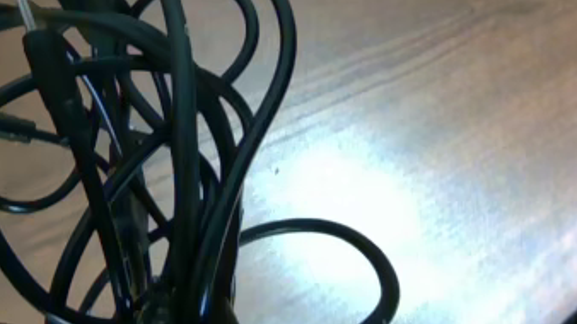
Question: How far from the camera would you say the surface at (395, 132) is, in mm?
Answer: 411 mm

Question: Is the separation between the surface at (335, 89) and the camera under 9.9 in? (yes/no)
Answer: No

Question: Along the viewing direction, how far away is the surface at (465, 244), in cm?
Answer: 48.3 cm

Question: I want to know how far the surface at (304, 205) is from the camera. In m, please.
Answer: 0.372 m

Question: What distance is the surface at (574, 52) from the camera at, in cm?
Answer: 53.1 cm

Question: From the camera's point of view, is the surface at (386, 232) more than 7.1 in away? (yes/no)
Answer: Yes

